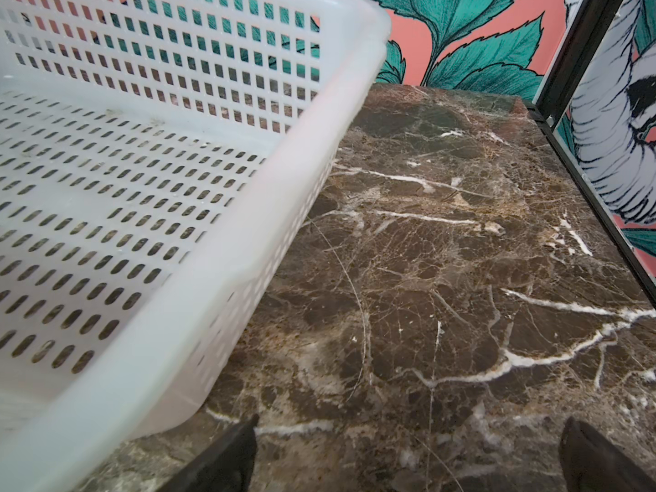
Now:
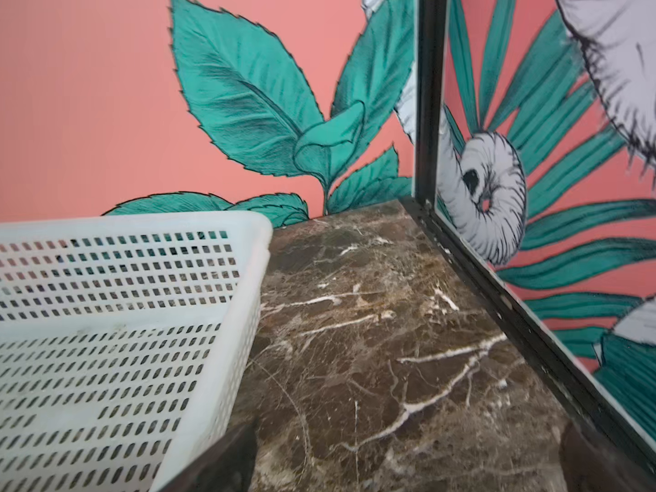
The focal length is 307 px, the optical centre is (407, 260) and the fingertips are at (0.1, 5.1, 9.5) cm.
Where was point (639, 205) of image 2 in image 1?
out of view
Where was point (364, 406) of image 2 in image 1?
[450, 332]
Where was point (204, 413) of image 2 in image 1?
[245, 256]
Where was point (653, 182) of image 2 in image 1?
out of view
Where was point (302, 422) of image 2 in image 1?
[364, 321]
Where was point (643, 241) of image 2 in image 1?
out of view
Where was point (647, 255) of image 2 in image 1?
out of view
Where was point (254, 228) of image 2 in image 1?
[361, 23]
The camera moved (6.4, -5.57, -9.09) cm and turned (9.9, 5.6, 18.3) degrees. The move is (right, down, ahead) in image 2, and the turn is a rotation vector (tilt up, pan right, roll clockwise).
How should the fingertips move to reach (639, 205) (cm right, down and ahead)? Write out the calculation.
Match in image 1: out of view, so can't triangulate
Estimated depth ≈ 25.4 cm
Right of the camera ≈ 19.2 cm
Down from the camera ≈ -4.3 cm
Offset = (right, down, depth) − fingertips = (19.2, -4.3, 25.4) − (0.1, 5.1, 9.5) = (19.1, -9.4, 15.9) cm
Would closing now pinch that exact spot? no
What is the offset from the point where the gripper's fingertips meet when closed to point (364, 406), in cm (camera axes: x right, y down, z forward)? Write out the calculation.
Match in image 1: (450, 332)
Lens distortion: small
Without the rotation = (450, 332) rotated by (-9.9, -5.6, -18.3) degrees = (451, 375)
Parallax in x = 451 − 364 = 87 px
Pixels from centre = 451 − 407 = 44 px
Depth = (focal length × move right − pixels from centre × move ahead) ÷ parallax = (307 × 6.4 − 44 × (-9.09)) ÷ 87 = (1964.8 − (-399.96)) ÷ 87 = 2364.76 ÷ 87 = 27.2 cm
Right of the camera ≈ -3.8 cm
Down from the camera ≈ 12.0 cm
Offset = (right, down, depth) − fingertips = (-3.8, 12.0, 27.2) − (0.1, 5.1, 9.5) = (-3.9, 6.9, 17.7) cm
Would closing now pinch that exact spot? no
